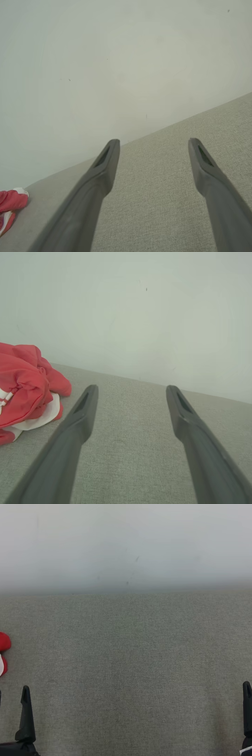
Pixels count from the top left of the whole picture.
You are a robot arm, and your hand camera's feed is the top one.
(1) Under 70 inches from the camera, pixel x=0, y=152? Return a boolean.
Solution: true
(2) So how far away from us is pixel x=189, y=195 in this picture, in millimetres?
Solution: ~226 millimetres
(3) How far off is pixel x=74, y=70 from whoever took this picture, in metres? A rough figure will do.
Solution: ~0.67 metres
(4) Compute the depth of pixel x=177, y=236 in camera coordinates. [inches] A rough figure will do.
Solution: ~7 inches
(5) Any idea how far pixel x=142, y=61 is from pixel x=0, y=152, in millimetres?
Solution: ~792 millimetres
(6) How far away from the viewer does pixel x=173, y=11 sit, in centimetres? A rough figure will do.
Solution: ~52 centimetres
